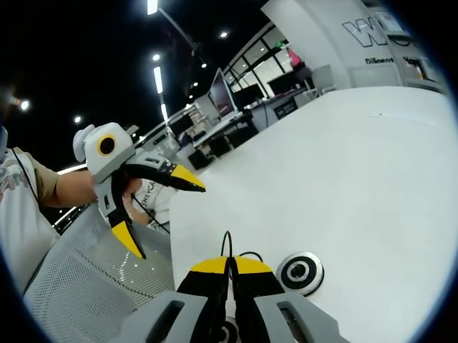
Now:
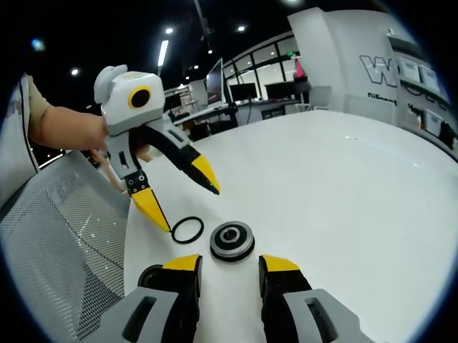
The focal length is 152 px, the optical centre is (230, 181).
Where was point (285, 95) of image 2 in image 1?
[290, 86]
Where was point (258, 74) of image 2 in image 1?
[257, 74]
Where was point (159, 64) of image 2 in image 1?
[159, 91]
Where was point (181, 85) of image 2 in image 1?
[187, 105]
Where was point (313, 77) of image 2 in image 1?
[310, 60]
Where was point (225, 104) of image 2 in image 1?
[240, 113]
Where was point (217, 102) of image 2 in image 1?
[231, 113]
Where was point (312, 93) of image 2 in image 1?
[315, 77]
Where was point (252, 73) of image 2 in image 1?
[250, 74]
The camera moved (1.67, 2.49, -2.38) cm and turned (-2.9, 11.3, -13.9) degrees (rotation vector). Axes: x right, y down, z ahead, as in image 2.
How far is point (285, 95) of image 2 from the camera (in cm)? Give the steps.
Same point in image 1: (290, 86)
Lens distortion: too large to triangulate
Estimated depth ≈ 235.4 cm
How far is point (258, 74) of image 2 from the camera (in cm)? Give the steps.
Same point in image 1: (257, 74)
Lens distortion: too large to triangulate
Estimated depth ≈ 312.9 cm
